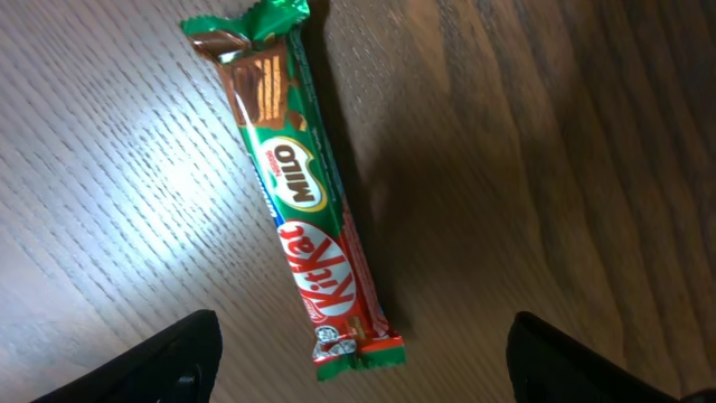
> The bar at column 297, row 202: less than 5 cm from camera? Reply YES or NO.
NO
> Point column 524, row 200: less than 30 cm from camera? Reply YES or NO.
YES
> Point column 558, row 61: less than 8 cm from camera? Reply YES or NO.
NO
> Point column 604, row 365: less than 4 cm from camera? Reply YES or NO.
NO
> Point column 284, row 137: less than 7.1 cm from camera? Reply YES or NO.
NO
